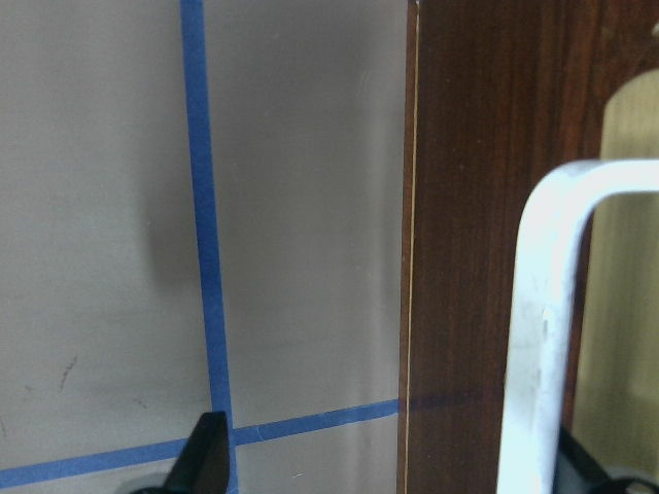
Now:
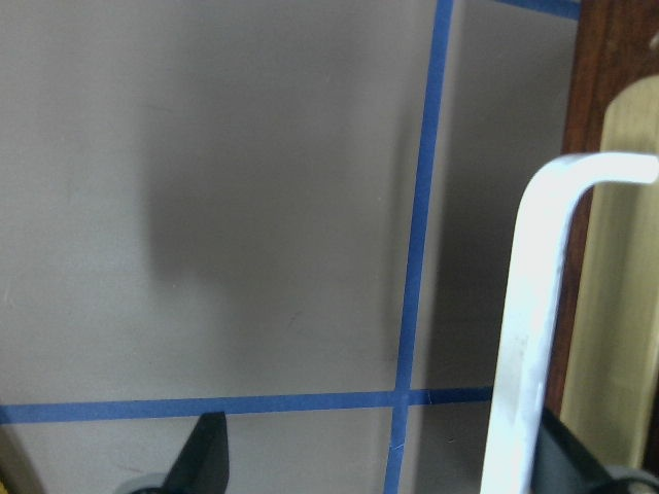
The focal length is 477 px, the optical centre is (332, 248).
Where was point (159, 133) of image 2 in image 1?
out of view
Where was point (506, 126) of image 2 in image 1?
[299, 119]
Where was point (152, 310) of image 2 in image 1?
out of view
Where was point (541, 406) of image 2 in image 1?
moved
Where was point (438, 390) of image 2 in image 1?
[267, 424]
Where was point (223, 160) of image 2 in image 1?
out of view
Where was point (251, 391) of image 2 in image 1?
[31, 459]
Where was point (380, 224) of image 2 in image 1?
[156, 253]
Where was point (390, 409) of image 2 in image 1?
hidden
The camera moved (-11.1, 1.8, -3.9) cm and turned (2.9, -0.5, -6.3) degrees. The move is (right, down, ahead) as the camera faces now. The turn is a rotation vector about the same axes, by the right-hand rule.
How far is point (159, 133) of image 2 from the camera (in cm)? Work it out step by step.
Match in image 1: out of view, so can't triangulate
Depth by eye ≈ 23.2 cm
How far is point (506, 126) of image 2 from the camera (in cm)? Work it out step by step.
Match in image 1: (299, 119)
Lens distortion: small
With the camera's turn undone = (299, 119) rotated by (-2.9, 0.5, 6.3) degrees = (316, 142)
Disparity in x = 316 − 506 = -190 px
Pixels from centre = 316 − 332 = -16 px
Depth = (focal length × move right − pixels from centre × move ahead) ÷ disparity = (477 × (-11.1) − (-16) × (-3.9)) ÷ (-190) = (-5294.7 − 62.4) ÷ (-190) = -5357.1 ÷ (-190) = 28.2 cm
